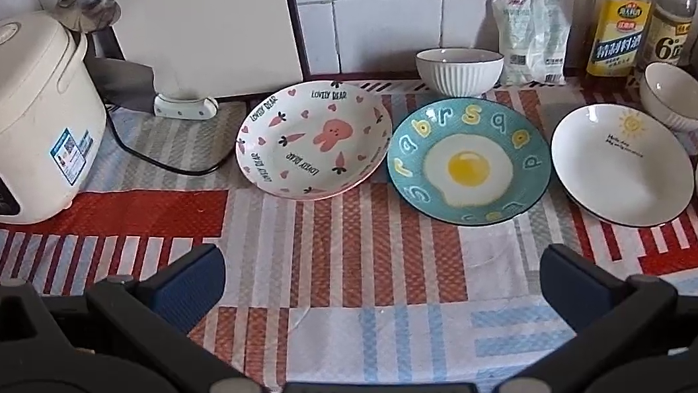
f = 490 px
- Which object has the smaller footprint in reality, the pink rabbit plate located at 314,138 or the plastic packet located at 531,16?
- The plastic packet
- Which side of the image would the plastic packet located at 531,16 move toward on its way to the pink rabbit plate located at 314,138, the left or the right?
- Left
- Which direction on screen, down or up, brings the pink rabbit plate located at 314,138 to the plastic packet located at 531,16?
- Up
